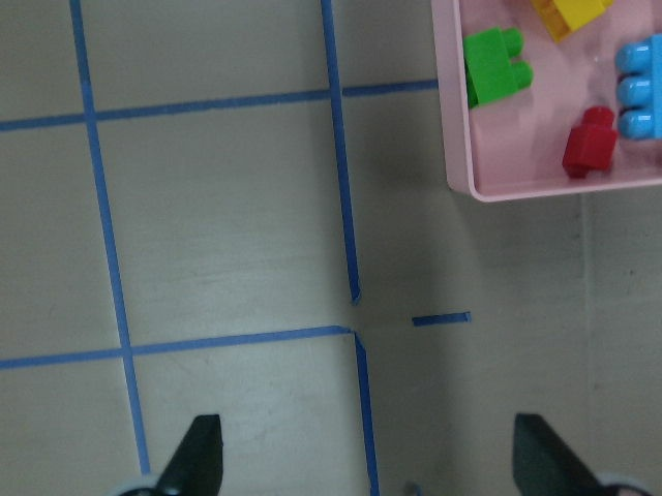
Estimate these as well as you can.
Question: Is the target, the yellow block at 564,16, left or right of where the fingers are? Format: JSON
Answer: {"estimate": "right"}

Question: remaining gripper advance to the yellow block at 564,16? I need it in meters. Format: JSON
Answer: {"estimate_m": 0.300}

